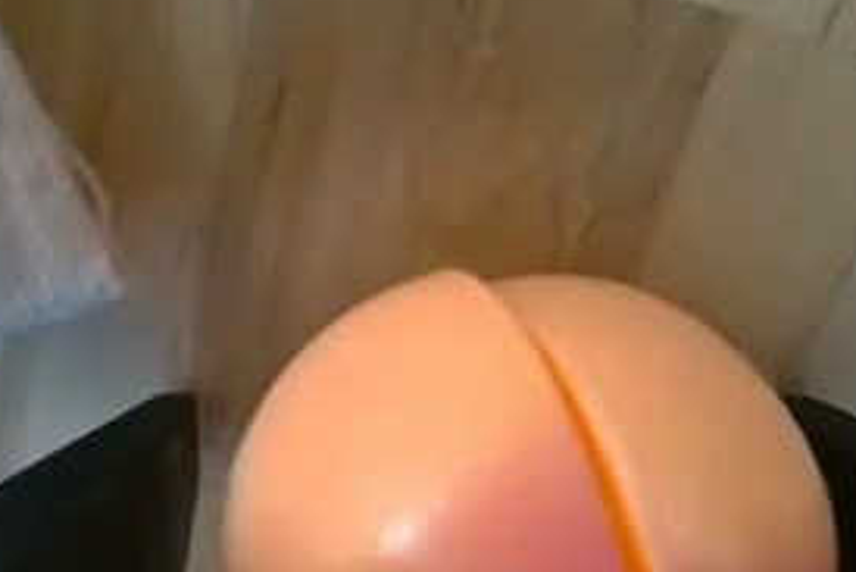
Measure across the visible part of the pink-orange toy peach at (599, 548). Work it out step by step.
True size ≈ 5.0 cm
Endpoints: (226, 548), (832, 548)
Apparent size = 832 - 226 = 606 px
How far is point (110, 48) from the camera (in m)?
0.093
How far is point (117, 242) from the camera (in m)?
0.099
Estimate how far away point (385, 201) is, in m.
0.100
